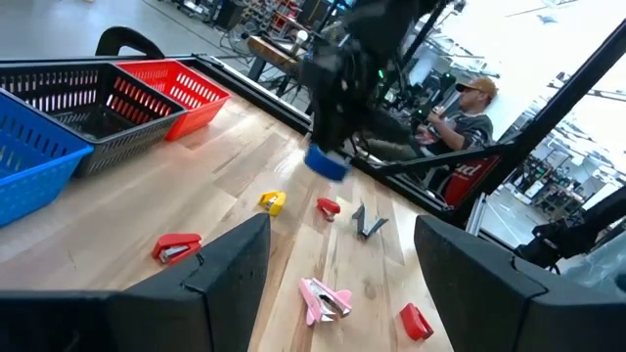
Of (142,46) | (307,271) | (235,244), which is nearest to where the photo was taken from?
(235,244)

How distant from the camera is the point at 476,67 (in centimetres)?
372.8

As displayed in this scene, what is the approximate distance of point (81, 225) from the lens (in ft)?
0.840

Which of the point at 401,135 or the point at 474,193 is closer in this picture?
the point at 401,135

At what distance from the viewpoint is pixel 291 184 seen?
1.694 ft

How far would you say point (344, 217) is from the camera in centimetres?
52.0

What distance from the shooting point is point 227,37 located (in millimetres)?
3915

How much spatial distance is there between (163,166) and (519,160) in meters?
0.733

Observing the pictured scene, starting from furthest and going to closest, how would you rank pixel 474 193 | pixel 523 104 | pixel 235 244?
pixel 523 104
pixel 474 193
pixel 235 244

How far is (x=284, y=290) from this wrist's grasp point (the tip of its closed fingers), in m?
0.230

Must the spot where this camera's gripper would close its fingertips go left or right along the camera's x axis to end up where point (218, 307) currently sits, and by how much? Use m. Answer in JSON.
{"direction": "left", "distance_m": 0.030}

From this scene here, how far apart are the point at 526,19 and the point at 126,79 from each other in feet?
14.223

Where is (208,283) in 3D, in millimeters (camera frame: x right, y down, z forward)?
(-21, 20, 62)

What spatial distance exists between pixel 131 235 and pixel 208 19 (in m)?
4.638

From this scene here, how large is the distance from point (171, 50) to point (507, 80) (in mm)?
3706

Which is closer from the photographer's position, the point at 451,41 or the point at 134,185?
the point at 134,185

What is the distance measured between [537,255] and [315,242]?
2.329ft

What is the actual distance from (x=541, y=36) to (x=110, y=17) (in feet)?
14.791

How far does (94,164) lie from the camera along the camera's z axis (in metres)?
0.278

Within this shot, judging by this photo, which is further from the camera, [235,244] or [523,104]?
[523,104]

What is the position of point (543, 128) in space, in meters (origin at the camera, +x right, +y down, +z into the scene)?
(0.499, -0.112, 0.685)

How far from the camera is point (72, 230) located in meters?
0.248

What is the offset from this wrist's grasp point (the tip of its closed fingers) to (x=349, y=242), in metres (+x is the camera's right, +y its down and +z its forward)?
(0.040, 0.074, 0.354)

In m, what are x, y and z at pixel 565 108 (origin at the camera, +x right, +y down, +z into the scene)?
(0.531, -0.152, 0.663)

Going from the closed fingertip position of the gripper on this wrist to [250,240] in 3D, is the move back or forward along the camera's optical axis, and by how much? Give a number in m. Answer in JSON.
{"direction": "back", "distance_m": 0.026}

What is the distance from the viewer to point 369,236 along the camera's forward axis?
0.496 metres

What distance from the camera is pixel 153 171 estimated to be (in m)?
0.359
